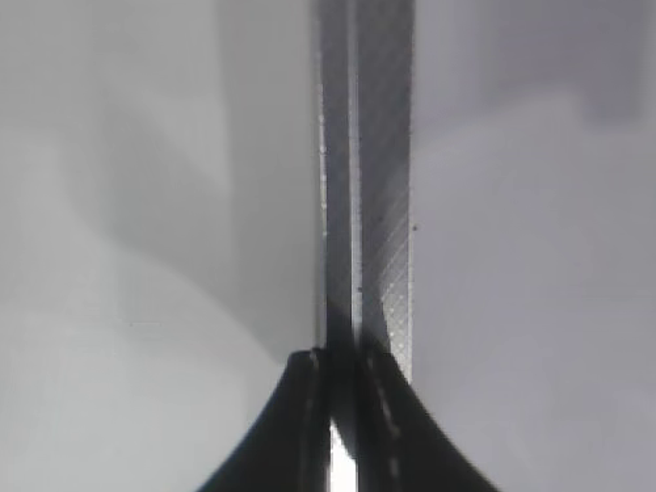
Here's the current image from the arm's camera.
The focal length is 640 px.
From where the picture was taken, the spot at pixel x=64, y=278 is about 0.128 m away.
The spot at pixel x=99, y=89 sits 0.117 m from the camera.
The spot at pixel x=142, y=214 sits 0.124 m from the camera.
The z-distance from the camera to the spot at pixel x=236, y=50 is 0.114 m.
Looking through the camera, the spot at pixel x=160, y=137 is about 0.119 m away.
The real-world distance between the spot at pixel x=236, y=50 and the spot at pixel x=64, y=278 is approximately 0.056 m.
